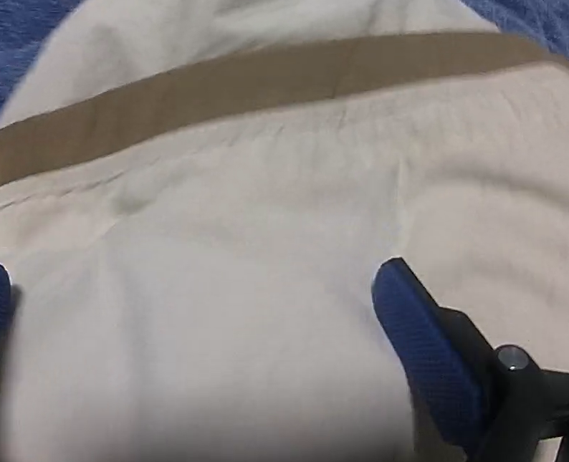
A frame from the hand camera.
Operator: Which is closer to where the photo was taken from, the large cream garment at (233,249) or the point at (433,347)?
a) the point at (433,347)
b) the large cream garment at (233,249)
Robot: a
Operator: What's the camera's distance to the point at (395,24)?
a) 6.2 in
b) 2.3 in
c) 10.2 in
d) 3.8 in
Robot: a
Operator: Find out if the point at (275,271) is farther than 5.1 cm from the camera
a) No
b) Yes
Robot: b
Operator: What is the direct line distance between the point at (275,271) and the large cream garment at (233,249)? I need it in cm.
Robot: 1.3 cm
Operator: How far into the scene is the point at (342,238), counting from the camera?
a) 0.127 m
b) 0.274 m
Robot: a
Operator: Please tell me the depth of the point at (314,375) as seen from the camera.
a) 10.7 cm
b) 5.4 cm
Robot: a
